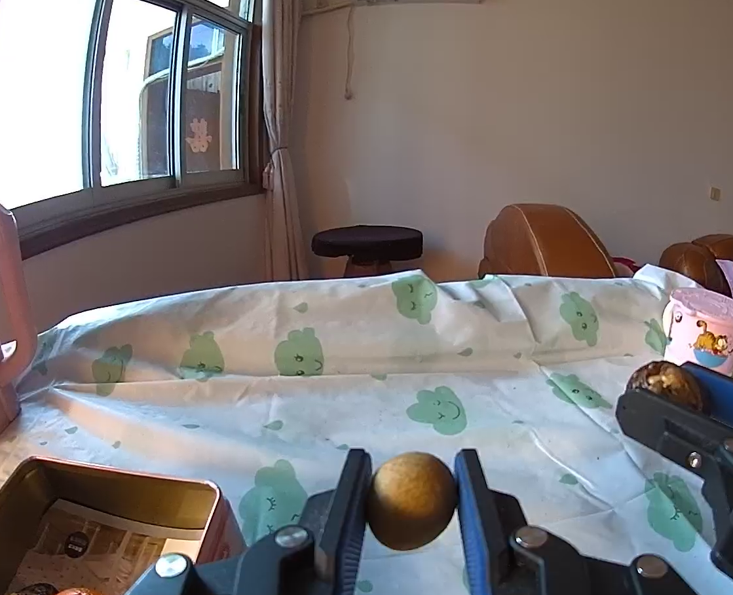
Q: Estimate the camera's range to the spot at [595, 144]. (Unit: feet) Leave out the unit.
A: 6.7
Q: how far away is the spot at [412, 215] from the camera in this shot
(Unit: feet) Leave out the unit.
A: 8.0
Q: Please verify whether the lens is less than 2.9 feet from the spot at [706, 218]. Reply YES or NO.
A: NO
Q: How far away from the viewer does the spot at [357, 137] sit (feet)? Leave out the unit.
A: 7.8
